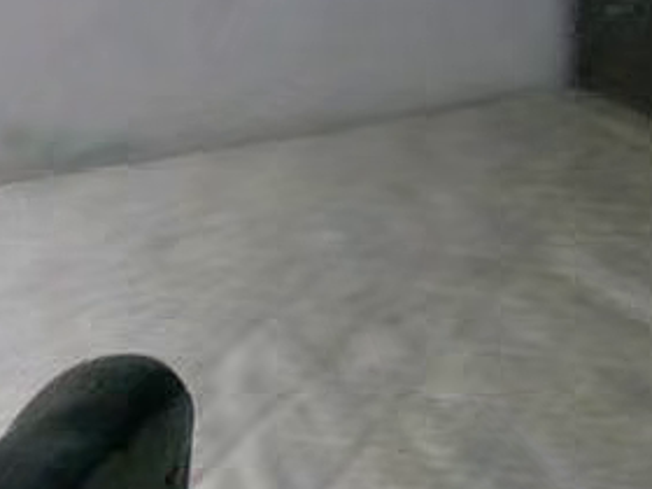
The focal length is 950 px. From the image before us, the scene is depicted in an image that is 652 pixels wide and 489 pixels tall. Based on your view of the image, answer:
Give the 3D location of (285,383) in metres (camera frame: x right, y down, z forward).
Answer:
(-0.035, 0.121, 0.825)

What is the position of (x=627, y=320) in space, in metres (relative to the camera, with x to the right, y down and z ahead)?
(0.283, 0.071, 0.867)

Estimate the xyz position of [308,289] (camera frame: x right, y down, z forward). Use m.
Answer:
(-0.017, 0.048, 0.978)

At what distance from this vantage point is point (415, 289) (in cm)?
95.8

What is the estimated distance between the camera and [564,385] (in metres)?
0.78

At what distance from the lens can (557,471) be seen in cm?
67.7

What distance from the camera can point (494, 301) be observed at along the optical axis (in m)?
0.92

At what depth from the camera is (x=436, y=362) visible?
83.0 centimetres

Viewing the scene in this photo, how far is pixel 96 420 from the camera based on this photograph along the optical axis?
0.08 meters

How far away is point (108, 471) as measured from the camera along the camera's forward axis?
79 mm

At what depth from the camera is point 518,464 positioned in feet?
2.27

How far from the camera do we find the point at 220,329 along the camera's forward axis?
3.013 feet
